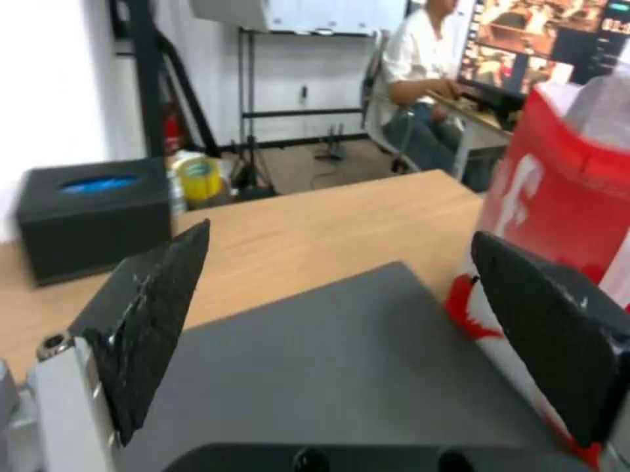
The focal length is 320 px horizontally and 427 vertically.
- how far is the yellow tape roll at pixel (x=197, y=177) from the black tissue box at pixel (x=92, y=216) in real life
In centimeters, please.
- 46.7 cm.
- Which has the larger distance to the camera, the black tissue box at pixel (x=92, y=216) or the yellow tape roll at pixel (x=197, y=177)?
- The yellow tape roll.
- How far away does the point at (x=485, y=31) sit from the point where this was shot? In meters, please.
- 1.348 m.
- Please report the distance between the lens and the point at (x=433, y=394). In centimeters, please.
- 43.8 cm.
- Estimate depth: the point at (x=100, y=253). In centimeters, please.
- 48.5 cm.
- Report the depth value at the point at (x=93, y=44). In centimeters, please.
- 61.9 cm.
